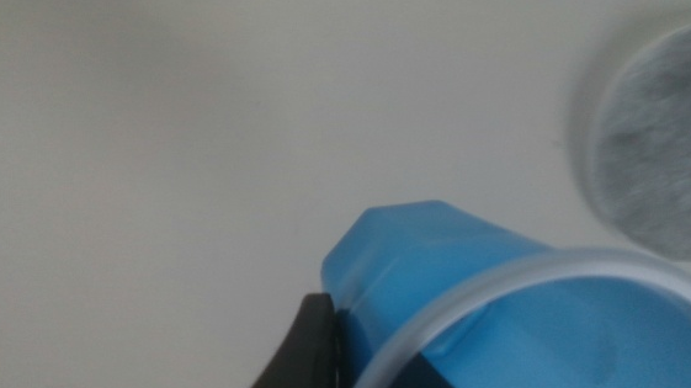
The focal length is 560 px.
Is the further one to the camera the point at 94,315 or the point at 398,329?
the point at 94,315

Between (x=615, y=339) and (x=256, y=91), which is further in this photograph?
(x=256, y=91)

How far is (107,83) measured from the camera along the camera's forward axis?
191 millimetres

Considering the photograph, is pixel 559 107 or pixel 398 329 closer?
pixel 398 329

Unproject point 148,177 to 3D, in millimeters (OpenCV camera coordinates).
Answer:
(-70, -6, 197)

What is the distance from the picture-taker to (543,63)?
20.5 cm

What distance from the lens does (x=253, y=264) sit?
0.673ft

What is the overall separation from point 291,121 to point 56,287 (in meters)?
0.104

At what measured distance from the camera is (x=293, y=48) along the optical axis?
196mm

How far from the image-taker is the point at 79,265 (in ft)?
0.653

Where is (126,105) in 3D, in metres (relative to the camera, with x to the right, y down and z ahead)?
(-0.076, -0.031, 0.193)

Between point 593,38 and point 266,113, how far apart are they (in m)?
0.121

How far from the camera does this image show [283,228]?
204mm

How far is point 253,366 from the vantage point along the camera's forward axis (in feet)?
0.691

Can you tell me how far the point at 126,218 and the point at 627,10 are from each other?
195mm

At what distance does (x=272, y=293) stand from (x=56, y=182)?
3.38 inches

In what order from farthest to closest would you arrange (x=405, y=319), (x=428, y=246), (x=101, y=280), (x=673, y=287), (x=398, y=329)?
(x=673, y=287)
(x=101, y=280)
(x=428, y=246)
(x=405, y=319)
(x=398, y=329)

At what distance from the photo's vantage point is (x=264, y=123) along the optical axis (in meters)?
0.199

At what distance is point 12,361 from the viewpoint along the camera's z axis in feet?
0.660

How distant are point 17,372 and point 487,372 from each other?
0.551 feet

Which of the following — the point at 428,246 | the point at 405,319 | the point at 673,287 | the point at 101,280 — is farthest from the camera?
the point at 673,287

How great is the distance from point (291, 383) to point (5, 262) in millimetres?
160

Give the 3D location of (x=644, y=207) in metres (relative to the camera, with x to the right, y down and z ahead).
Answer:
(0.112, 0.005, 0.212)
